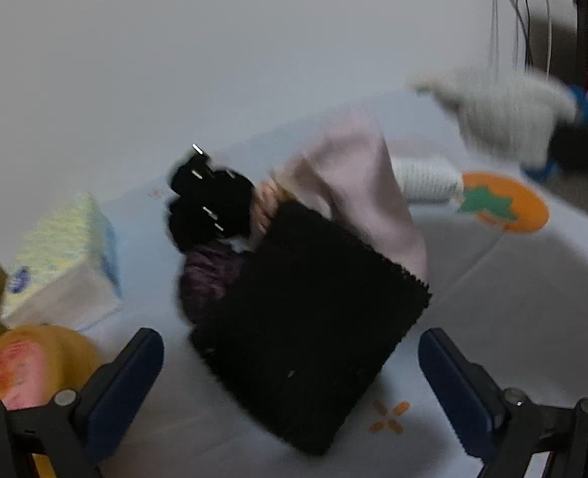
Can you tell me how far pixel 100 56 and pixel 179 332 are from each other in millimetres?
308

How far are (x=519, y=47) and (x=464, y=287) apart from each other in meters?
0.868

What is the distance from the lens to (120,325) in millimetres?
177

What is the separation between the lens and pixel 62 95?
0.821ft

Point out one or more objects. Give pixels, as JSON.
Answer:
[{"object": "orange tin", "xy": [27, 367]}, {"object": "black cloth", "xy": [309, 328]}, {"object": "tissue pack", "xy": [65, 261]}, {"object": "pink cloth", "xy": [360, 185]}]

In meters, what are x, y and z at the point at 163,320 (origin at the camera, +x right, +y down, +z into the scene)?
(-0.081, 0.050, 0.177)

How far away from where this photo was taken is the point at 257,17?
12.36 inches

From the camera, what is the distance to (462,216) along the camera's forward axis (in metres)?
0.203

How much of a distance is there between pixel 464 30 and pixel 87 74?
2.234ft

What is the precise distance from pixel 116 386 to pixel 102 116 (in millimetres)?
336

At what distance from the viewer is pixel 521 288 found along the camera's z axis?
0.487ft

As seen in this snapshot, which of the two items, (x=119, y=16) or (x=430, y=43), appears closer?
(x=119, y=16)

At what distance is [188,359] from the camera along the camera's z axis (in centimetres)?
15.3

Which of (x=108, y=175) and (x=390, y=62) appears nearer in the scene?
(x=108, y=175)

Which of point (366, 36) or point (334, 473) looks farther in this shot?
point (366, 36)

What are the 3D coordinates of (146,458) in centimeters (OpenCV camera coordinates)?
(-7.1, 10.6, 11.0)

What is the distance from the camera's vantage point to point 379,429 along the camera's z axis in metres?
0.112

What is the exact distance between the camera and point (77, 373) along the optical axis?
0.106 meters
